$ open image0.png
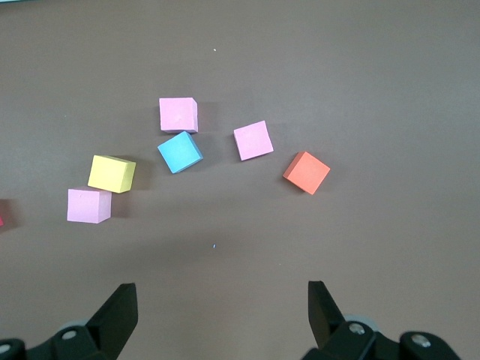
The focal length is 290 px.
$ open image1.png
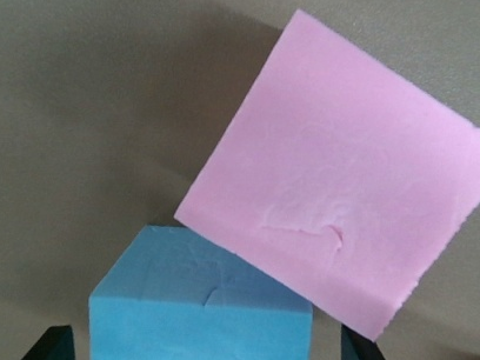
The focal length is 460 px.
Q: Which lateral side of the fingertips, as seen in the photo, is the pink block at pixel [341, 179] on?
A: Right.
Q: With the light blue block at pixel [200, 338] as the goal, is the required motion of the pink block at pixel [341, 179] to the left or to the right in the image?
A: Left.
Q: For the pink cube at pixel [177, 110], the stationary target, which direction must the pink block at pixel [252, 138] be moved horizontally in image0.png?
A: Left.
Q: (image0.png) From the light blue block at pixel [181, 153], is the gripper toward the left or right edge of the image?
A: Right.
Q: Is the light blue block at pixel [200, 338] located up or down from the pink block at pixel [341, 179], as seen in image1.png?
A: Down.
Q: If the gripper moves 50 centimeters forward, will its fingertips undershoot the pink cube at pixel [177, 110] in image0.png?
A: No.
